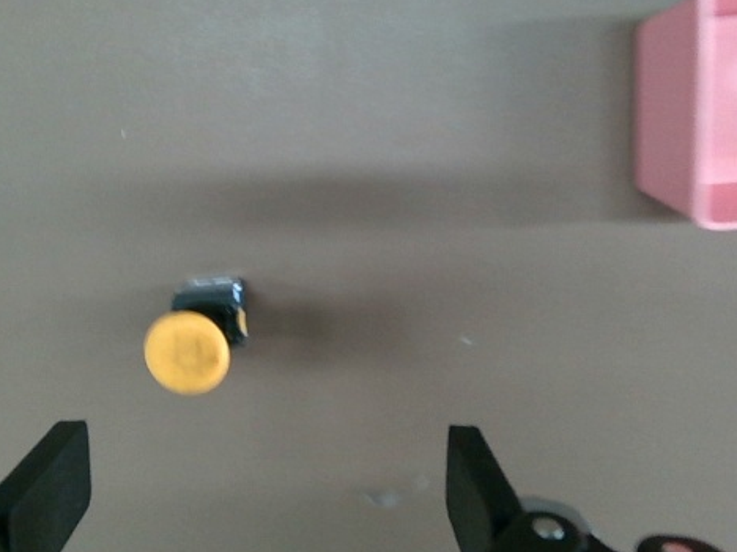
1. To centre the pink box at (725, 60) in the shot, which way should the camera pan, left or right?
right
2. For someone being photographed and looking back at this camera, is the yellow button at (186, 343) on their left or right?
right
